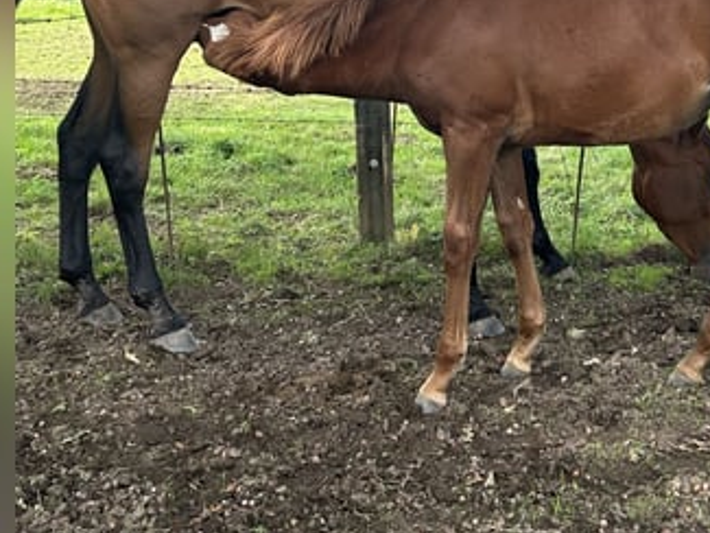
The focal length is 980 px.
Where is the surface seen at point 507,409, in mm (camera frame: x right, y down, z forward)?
(626, 568, 4030)

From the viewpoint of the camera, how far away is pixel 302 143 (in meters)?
8.80

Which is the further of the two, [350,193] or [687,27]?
[350,193]

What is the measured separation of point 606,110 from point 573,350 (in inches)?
50.6

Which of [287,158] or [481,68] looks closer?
[481,68]

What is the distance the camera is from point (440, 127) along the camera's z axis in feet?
13.4

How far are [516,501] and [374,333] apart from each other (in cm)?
171

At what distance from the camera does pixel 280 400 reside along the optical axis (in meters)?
4.26

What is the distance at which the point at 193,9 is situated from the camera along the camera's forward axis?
16.1 ft

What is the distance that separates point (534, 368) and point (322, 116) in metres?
5.87

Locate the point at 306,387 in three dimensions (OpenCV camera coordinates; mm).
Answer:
(-188, 499, 4353)

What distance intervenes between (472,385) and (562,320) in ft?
3.03

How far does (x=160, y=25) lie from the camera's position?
193 inches

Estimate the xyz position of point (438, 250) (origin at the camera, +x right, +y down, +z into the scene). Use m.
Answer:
(0.53, -0.11, 6.23)

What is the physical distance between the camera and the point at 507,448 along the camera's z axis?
12.2 ft

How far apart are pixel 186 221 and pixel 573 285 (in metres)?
2.87

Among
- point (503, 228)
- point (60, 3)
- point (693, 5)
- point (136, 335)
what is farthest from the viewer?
point (60, 3)

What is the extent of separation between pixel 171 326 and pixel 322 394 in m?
1.07

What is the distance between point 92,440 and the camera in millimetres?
4050

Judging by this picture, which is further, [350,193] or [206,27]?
[350,193]

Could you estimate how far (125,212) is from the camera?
5.27m

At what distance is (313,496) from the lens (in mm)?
3486

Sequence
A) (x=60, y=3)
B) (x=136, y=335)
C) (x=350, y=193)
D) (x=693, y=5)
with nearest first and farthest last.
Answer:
(x=693, y=5) < (x=136, y=335) < (x=350, y=193) < (x=60, y=3)
